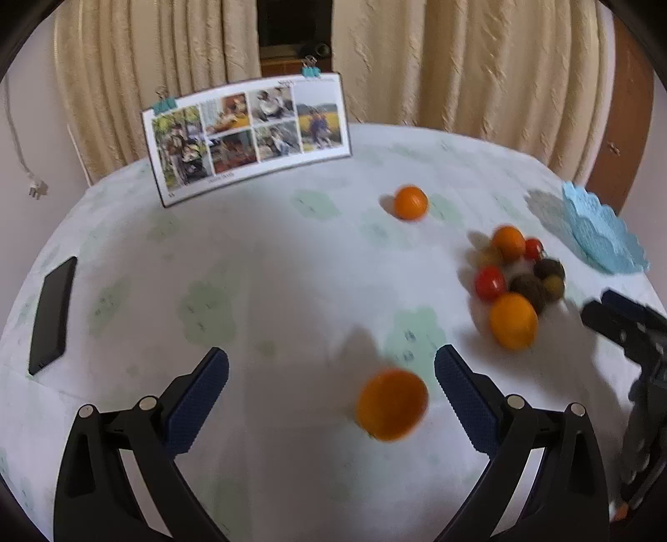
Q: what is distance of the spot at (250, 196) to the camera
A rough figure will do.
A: Somewhere near 0.29 m.
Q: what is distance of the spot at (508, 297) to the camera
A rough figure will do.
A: Somewhere near 0.16 m.
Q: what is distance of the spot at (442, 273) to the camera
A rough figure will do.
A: Somewhere near 0.21 m.
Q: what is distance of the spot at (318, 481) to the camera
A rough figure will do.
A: Somewhere near 0.10 m.
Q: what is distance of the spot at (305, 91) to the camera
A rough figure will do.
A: Somewhere near 0.30 m.
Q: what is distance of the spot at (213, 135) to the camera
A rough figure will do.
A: Somewhere near 0.27 m.
